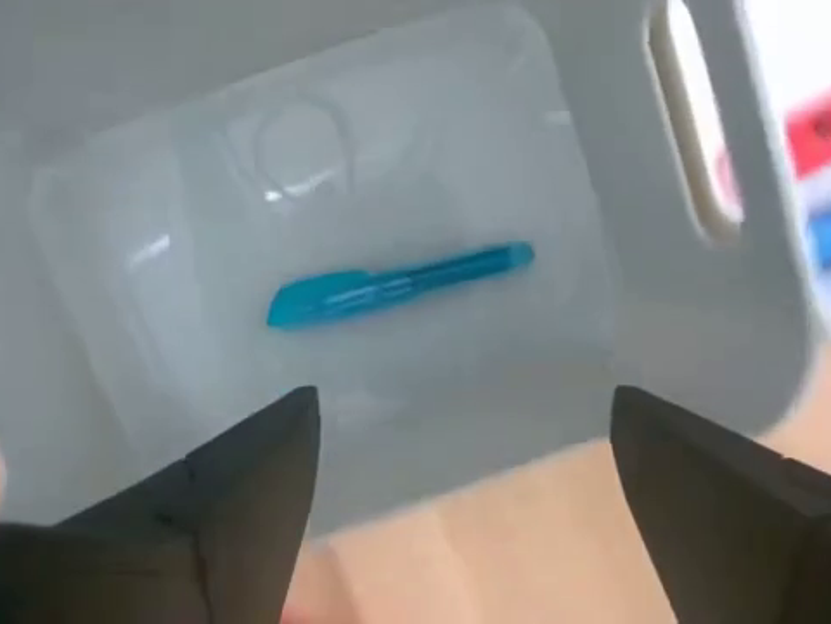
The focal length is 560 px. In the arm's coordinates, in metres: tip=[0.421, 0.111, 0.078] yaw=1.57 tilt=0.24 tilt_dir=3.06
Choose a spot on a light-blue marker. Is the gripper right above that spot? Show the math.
Light-blue marker: at (393, 285)
Going straight down, the gripper lands at: (444, 339)
Offset right in the picture ≈ -0.017 m
Offset up in the picture ≈ 0.020 m
Picture right, in the arm's axes = (cos(yaw), sin(yaw)) = (cos(1.57), sin(1.57)) = (0.001, 1.000)
Picture up, in the arm's axes = (-sin(yaw), cos(yaw)) = (-1.000, 0.001)
Move = offset right * picture right + offset up * picture up = -0.017 * (0.001, 1.000) + 0.020 * (-1.000, 0.001) = (-0.020, -0.017) m
Goal = tip + move = (0.421, 0.111) + (-0.020, -0.017) = (0.401, 0.094) m
Distance to move = sqrt((-0.020)^2 + (-0.017)^2) = 0.026 m
Lined up (within 0.02 m)? 0.026 >= 0.02, so no
